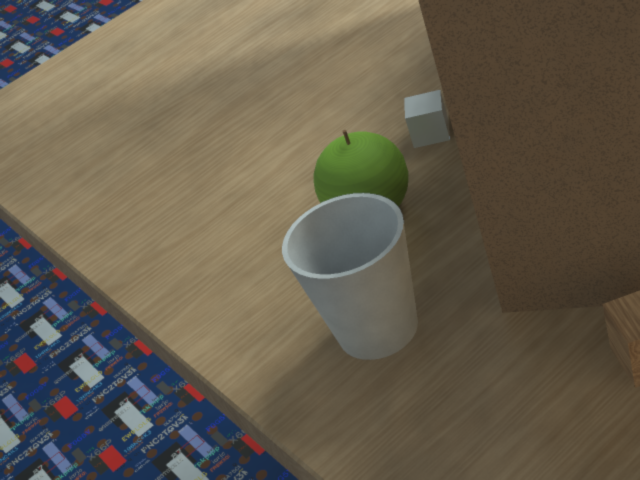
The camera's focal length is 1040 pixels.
(1) Is the cup at (364, 293) set back farther from the camera than the cube at (426, 119)? Answer yes or no.
Solution: no
(2) Give me the difference in range between pixel (439, 128) and pixel (450, 21), the first being farther. Report lengths in cm.
Solution: 25.4
(3) Find the distance between pixel (380, 330) and the cube at (426, 119). Report lengths in cm.
Solution: 20.2
(4) Say the depth of pixel (328, 278). Report lengths in cm.
Solution: 53.8
(5) Roughly how much farther back than pixel (87, 400) is pixel (50, 40)? Report lengths in cm.
Solution: 131.6
(6) Now determine: pixel (380, 330) or pixel (249, 290), which is farther from the camera?
Solution: pixel (249, 290)
(7) What is the direct line distance between the cup at (364, 293) and pixel (450, 21)? Report lengths in cm.
Solution: 15.4
(8) Distance between pixel (439, 128) and pixel (328, 278) please
Report lengths in cm.
Solution: 22.3
